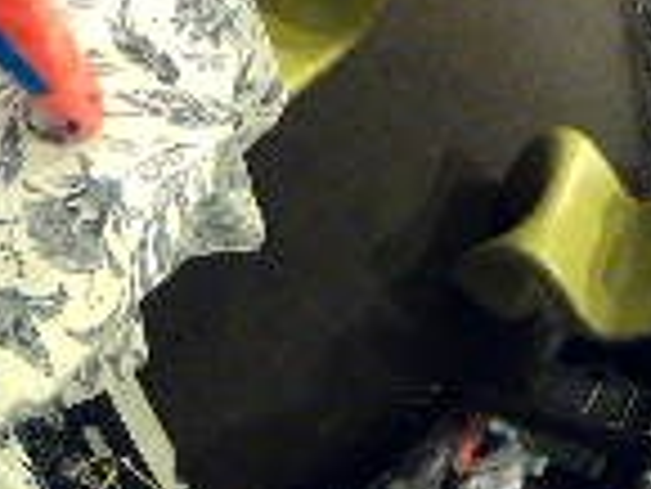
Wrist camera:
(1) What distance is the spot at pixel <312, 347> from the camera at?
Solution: That's 116.8 centimetres.
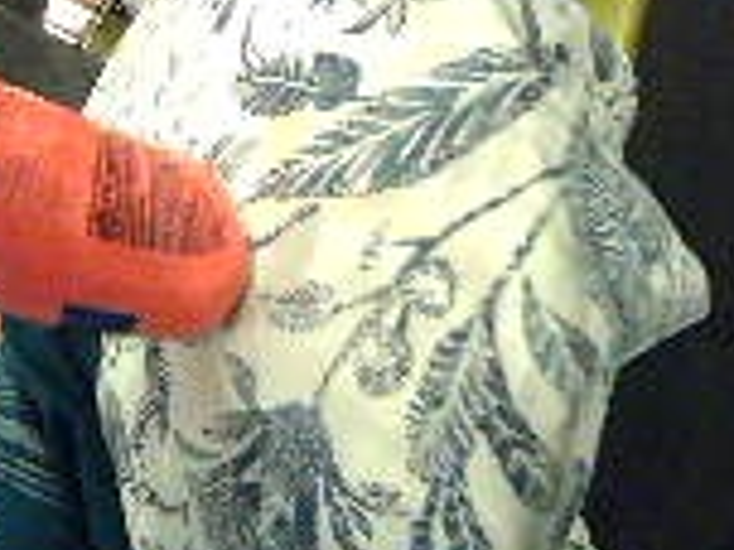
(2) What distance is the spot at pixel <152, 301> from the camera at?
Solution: That's 9.7 centimetres.
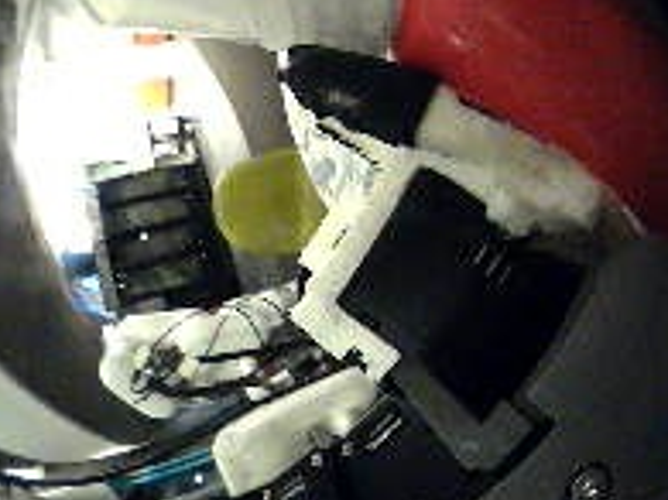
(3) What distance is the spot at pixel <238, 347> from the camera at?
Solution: That's 50.6 centimetres.
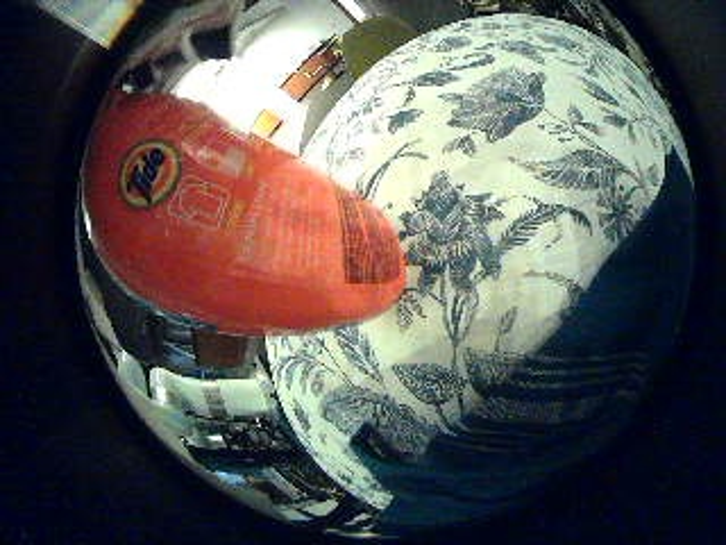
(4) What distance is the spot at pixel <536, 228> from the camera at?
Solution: That's 7.8 centimetres.
